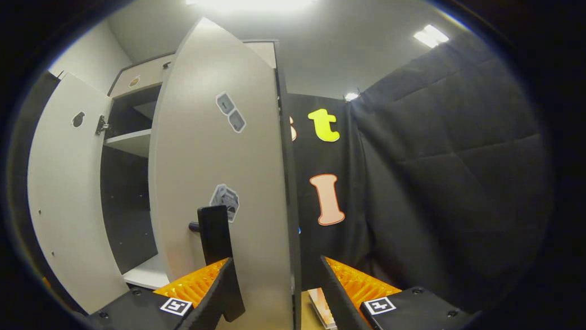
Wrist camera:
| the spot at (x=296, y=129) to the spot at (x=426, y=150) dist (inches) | 28.7 |
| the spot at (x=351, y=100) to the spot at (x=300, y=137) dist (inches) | 21.8 |
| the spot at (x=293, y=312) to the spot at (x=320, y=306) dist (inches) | 12.0 |
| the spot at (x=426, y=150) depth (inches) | 26.6 |
